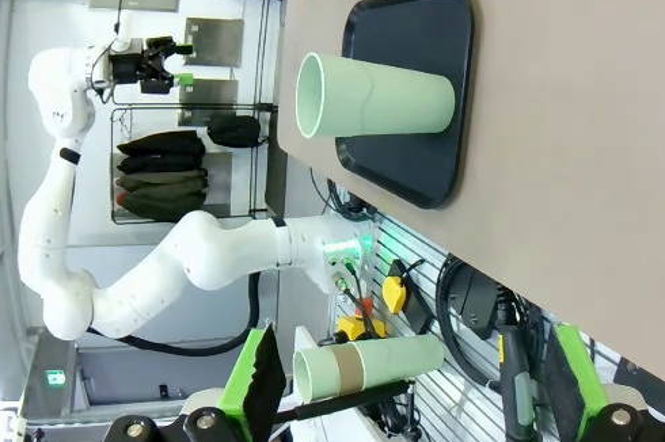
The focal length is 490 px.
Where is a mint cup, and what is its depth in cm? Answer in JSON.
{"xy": [373, 98], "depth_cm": 47.4}
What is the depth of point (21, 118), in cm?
329.9
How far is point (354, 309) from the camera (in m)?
1.06
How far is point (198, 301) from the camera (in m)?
4.55
